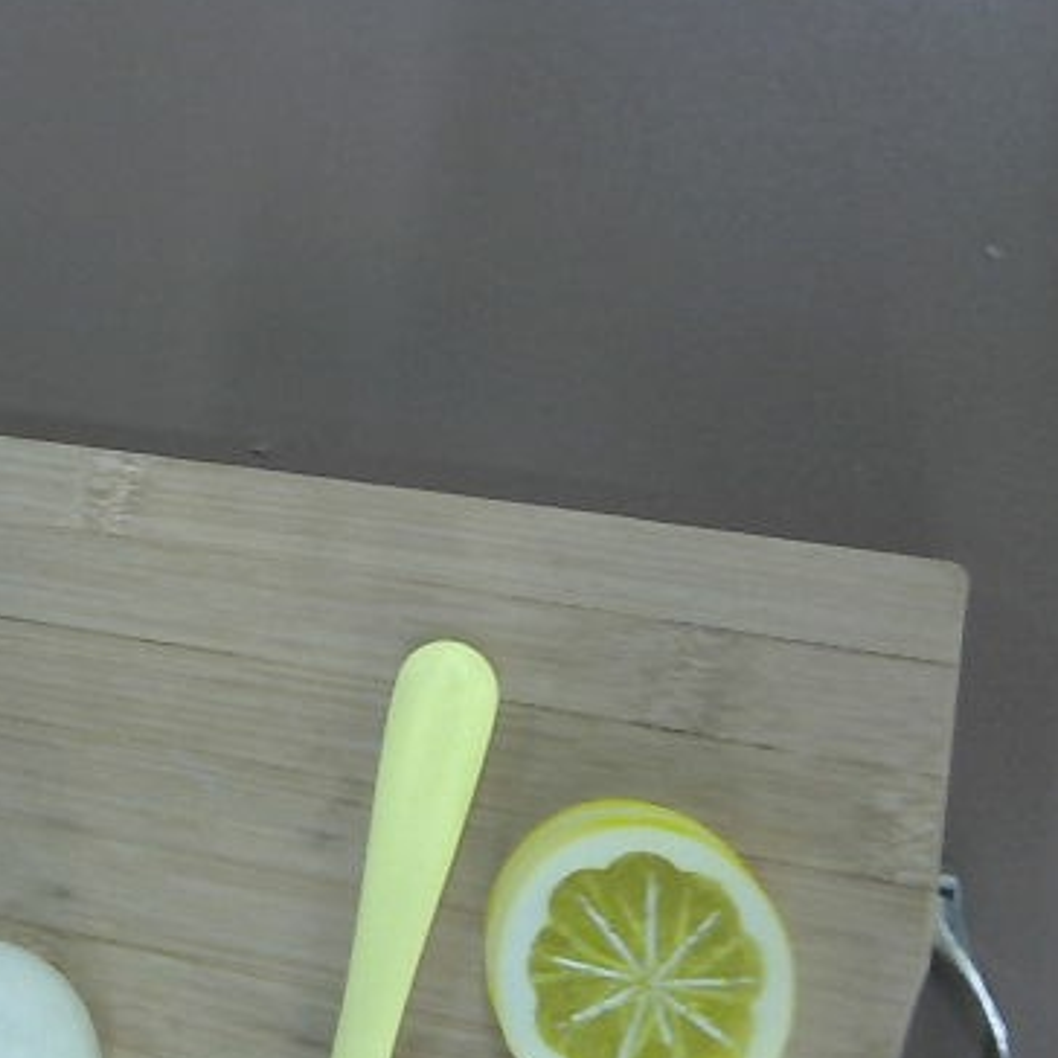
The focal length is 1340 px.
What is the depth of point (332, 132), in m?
0.329
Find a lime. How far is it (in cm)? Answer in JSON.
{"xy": [637, 946], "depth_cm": 26.5}
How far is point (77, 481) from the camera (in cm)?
31.9
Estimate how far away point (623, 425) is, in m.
0.306
